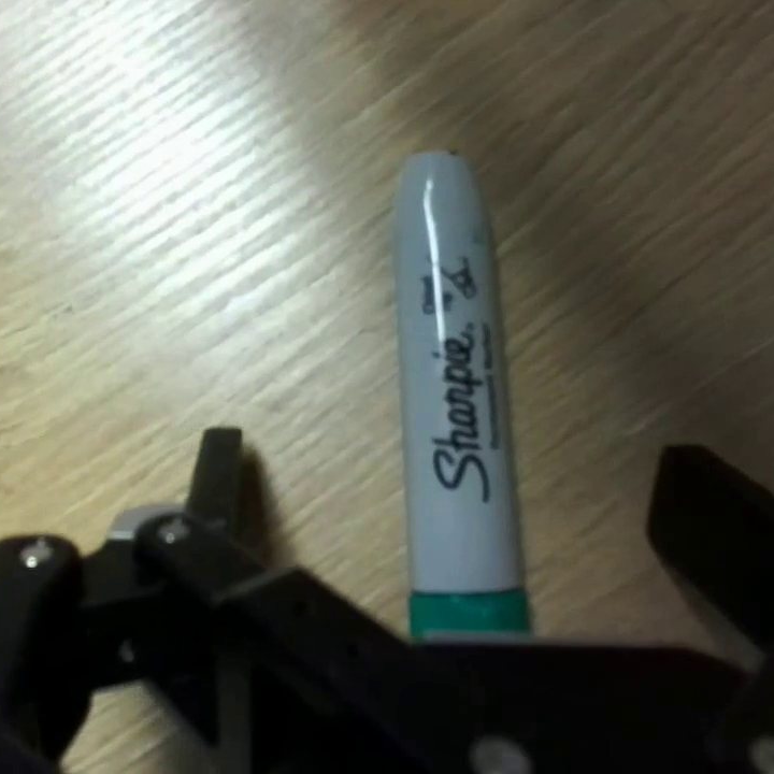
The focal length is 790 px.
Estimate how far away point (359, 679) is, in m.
0.08
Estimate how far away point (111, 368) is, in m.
0.18
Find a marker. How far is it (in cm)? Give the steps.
Pixel: (453, 409)
Edges: (400, 397), (505, 392)
Size in the image = sqrt((505 - 400)^2 + (397 - 392)^2) = 105 px
Physical size: about 2.1 cm
Depth = focal length * physical size / size in the image = 790 * 2.1 / 105 = 15.8 cm
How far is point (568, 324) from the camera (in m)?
0.17
